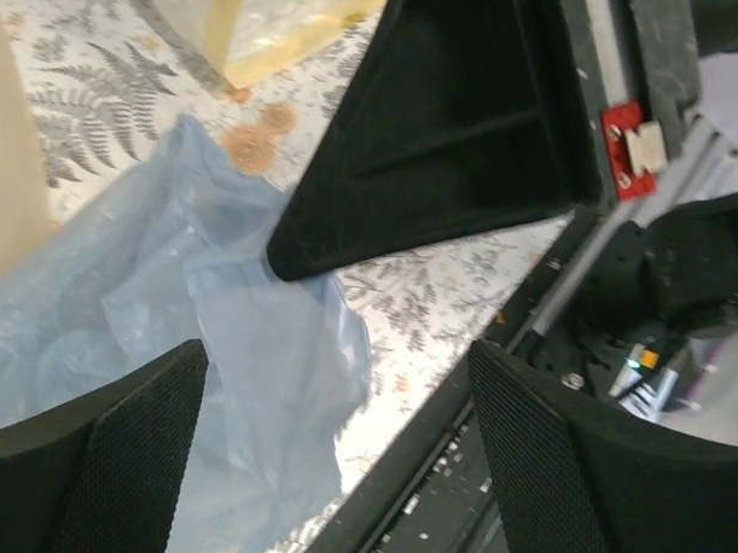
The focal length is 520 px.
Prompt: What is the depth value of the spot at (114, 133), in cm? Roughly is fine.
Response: 38 cm

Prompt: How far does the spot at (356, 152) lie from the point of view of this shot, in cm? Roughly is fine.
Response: 13 cm

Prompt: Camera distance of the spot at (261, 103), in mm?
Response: 430 mm

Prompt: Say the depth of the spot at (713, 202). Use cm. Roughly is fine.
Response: 35 cm

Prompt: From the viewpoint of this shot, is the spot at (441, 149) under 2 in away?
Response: No

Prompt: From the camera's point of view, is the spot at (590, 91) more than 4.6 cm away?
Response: Yes

